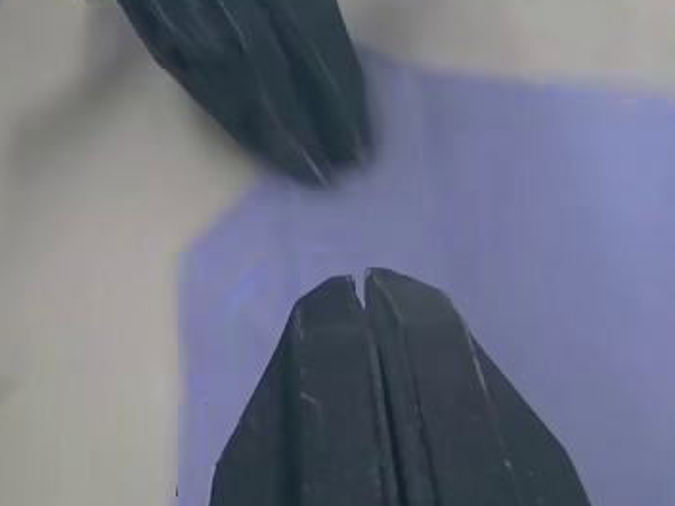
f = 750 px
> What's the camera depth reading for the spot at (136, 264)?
0.138 m.
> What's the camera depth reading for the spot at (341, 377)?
0.069 m.
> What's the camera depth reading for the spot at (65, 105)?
0.168 m.
